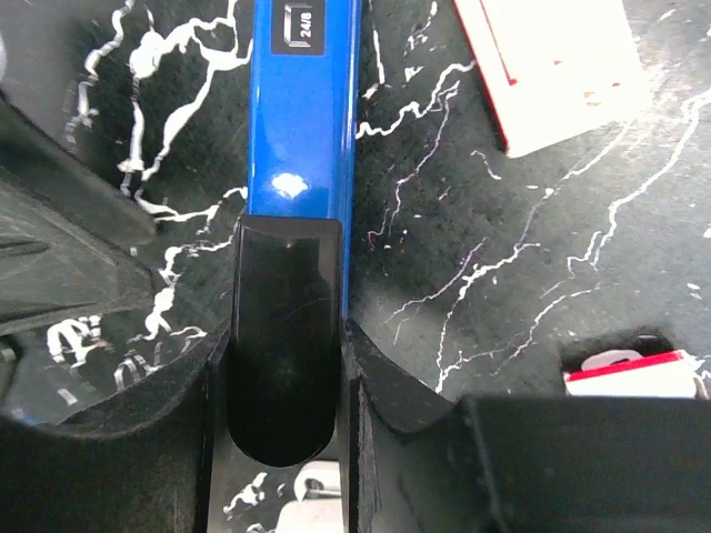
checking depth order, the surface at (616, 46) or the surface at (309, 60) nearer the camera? surface at (309, 60)
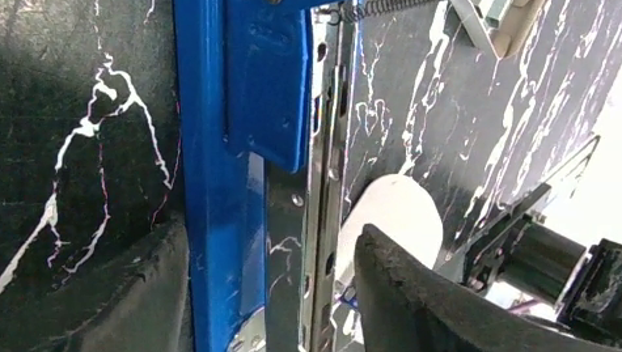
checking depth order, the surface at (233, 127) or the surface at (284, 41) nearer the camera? surface at (284, 41)
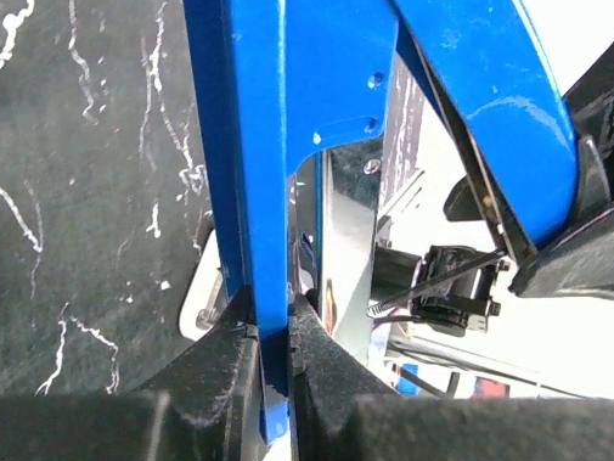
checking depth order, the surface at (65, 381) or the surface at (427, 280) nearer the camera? surface at (65, 381)
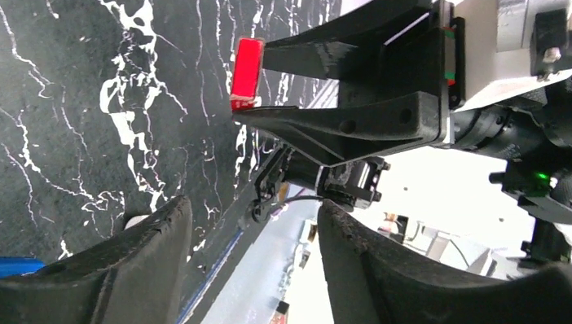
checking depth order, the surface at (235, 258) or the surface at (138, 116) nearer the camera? surface at (138, 116)
